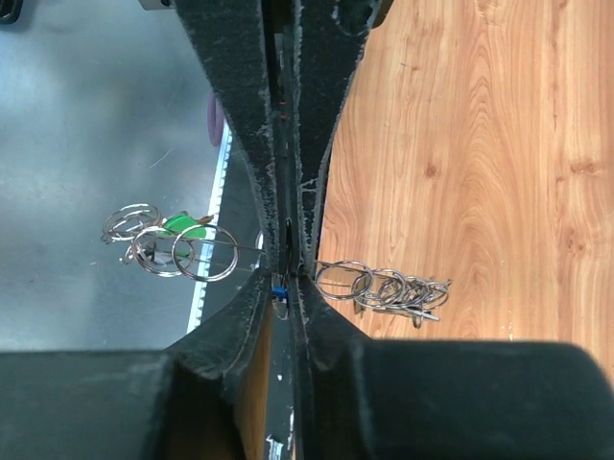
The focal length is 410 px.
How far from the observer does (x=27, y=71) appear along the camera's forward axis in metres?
0.515

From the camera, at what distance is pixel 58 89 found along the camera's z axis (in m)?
0.510

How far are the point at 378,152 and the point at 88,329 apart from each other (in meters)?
0.388

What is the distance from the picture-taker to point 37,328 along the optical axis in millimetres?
451

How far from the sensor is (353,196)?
47.4cm

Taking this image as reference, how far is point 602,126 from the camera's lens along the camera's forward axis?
1.589 ft

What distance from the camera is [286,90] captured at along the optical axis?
0.090 m

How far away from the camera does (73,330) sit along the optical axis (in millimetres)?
450

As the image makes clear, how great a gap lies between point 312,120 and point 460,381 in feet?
0.230

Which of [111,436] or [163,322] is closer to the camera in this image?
[111,436]

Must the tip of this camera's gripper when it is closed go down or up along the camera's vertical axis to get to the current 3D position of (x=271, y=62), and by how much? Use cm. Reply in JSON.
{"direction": "up", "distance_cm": 5.2}

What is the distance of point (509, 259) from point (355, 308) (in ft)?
0.574

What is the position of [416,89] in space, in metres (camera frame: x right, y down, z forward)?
(0.130, -0.168, 0.498)

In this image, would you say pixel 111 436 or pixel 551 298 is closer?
pixel 111 436

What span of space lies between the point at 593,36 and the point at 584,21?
22 millimetres

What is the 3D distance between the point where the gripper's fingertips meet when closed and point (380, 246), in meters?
0.329

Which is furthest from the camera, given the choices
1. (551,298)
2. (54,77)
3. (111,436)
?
(54,77)

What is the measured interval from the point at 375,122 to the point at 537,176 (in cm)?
19.0

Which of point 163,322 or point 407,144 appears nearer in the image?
point 163,322

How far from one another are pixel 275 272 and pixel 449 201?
389 millimetres

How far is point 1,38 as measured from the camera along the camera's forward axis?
20.72 inches

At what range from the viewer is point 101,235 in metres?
0.471

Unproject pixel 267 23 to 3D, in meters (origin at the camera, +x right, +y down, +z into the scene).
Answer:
(-0.008, -0.040, 0.079)

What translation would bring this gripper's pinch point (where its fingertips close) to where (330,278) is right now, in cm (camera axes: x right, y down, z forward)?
(4.1, 3.6, 30.8)

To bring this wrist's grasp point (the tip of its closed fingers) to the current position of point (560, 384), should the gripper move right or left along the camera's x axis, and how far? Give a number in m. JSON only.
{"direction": "right", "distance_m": 0.036}

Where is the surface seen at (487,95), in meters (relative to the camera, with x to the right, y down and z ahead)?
(0.212, -0.159, 0.495)

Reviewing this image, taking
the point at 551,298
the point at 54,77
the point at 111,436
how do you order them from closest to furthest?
the point at 111,436
the point at 551,298
the point at 54,77
